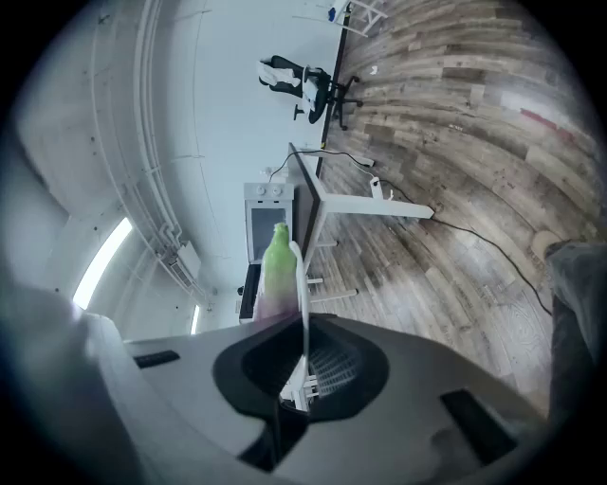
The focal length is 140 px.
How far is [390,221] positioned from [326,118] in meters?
2.05

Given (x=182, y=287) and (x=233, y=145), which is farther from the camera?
(x=182, y=287)

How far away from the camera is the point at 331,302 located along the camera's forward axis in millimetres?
2155

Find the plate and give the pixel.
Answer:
[303, 284]

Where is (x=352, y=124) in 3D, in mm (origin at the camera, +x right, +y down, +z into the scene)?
(561, -1364, 1384)

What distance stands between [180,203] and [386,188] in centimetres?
344.3

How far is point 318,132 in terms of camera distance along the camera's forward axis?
2031 mm

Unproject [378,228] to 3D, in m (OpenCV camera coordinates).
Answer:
(0.636, -0.092, 1.151)

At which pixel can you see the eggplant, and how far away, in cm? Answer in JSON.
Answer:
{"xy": [276, 270], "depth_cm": 11.8}

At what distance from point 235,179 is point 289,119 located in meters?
1.37

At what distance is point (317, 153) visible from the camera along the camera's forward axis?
895mm

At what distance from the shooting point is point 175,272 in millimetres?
2409

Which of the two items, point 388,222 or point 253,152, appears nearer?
point 388,222

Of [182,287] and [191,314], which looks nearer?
[182,287]

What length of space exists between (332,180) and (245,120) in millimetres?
1623

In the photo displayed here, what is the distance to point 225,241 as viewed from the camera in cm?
325.4

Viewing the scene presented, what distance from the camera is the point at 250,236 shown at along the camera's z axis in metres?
0.70

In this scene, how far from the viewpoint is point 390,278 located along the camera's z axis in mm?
1018

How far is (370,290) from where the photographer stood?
4.140 ft
